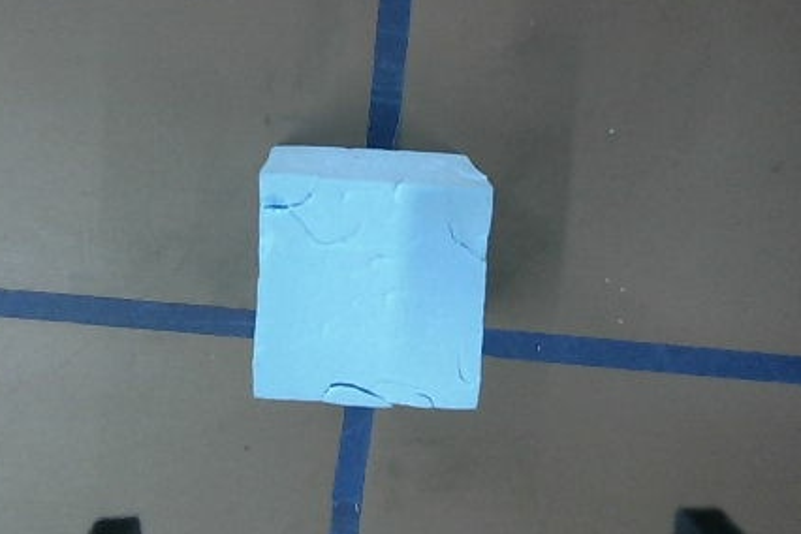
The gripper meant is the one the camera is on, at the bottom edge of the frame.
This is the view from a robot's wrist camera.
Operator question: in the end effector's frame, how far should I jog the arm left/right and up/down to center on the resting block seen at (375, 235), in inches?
left: 0.1, up: 1.8
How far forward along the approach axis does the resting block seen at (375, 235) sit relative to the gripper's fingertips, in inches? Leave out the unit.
3.0
